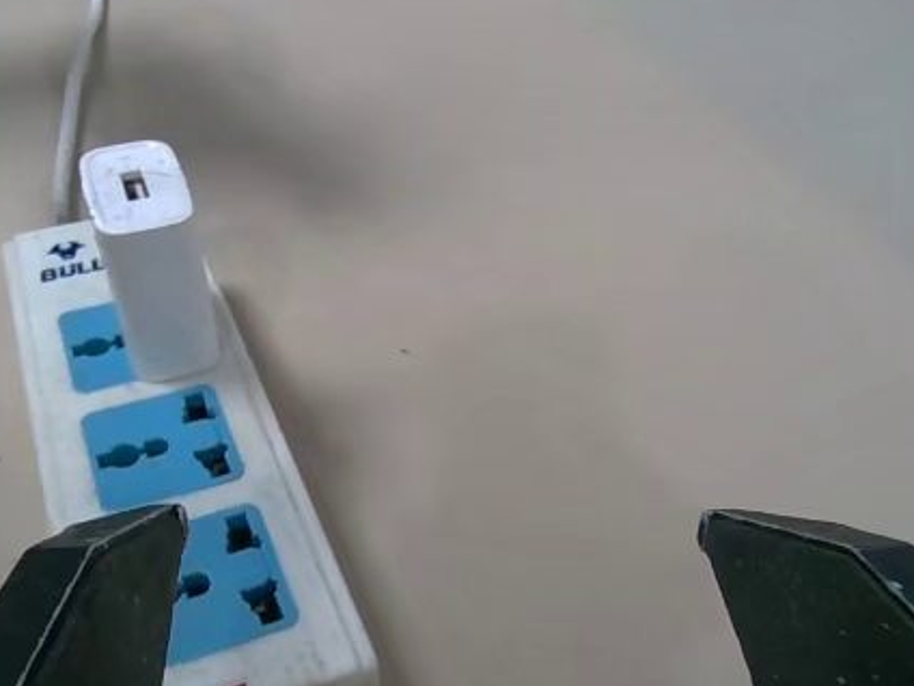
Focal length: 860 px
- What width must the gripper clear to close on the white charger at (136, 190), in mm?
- Approximately 20 millimeters.
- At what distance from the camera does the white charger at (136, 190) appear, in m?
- Roughly 0.196 meters from the viewpoint.
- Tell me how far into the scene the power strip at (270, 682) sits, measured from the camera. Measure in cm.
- The depth is 16.2 centimeters.
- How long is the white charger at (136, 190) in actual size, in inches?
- Roughly 2.2 inches.
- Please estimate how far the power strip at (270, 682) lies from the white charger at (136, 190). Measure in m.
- Around 0.114 meters.
